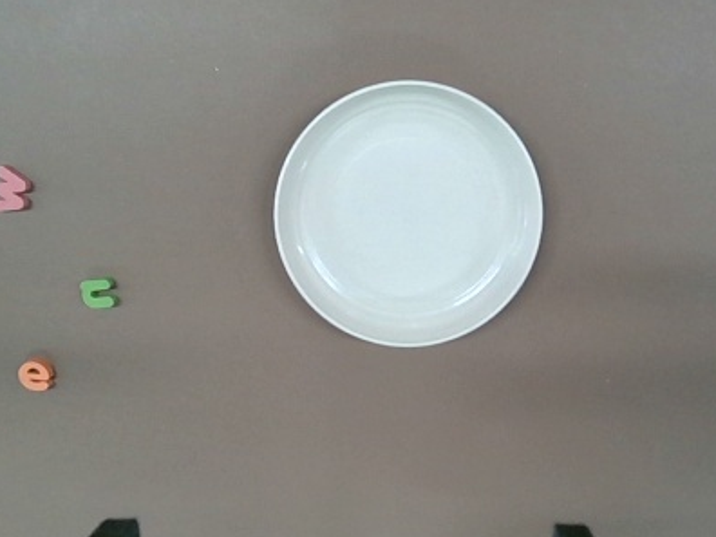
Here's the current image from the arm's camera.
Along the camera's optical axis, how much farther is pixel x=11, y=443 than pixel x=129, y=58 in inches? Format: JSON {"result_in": 3.3}
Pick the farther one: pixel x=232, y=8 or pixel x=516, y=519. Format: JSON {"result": "pixel x=516, y=519"}
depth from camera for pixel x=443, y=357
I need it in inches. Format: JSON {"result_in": 22.3}
